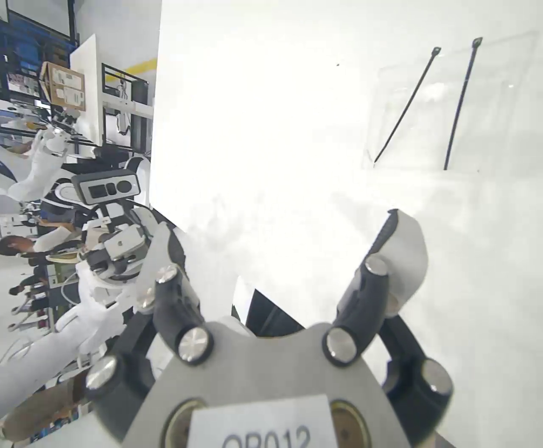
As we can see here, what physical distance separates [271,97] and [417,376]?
336mm

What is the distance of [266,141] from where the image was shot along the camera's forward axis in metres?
0.312

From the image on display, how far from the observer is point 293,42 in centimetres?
26.3

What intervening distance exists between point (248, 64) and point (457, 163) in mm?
327

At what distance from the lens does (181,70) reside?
0.429 m

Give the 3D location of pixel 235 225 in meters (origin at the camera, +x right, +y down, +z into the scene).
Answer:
(-0.096, 0.029, 0.383)

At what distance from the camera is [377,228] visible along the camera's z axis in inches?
8.78

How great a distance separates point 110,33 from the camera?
2219mm

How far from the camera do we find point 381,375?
223mm

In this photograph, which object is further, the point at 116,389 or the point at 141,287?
the point at 141,287

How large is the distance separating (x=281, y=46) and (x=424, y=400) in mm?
372

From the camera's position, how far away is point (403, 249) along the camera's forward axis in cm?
8.3

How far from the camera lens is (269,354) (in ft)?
0.201

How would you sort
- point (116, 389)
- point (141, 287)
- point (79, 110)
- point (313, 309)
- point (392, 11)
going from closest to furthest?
point (116, 389) < point (141, 287) < point (392, 11) < point (313, 309) < point (79, 110)

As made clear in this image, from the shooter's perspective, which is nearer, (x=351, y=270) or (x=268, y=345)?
(x=268, y=345)

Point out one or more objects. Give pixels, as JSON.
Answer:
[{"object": "clear tray", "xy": [509, 127]}]

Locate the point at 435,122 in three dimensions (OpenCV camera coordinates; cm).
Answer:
(14.8, -8.6, 18.3)

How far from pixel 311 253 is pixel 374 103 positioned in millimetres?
208
